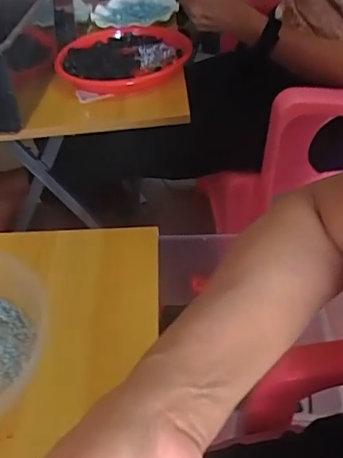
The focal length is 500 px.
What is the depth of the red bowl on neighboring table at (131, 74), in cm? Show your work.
Opposite edges: (54, 65), (192, 54)
Real size ≈ 25.5 cm
Size in the image = √((192 - 54)² + (65 - 54)²) = 138 px
Distance = focal length · real size / size in the image = 500 · 25.5 / 138 = 92.4 cm
